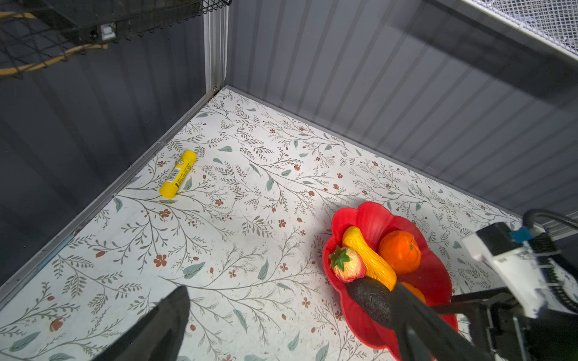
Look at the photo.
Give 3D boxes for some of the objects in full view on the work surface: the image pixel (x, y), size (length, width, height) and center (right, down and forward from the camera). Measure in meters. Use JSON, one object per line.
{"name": "yellow glue stick", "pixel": [169, 188], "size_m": [0.095, 0.024, 0.025], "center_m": [-0.206, -0.010, 0.385]}

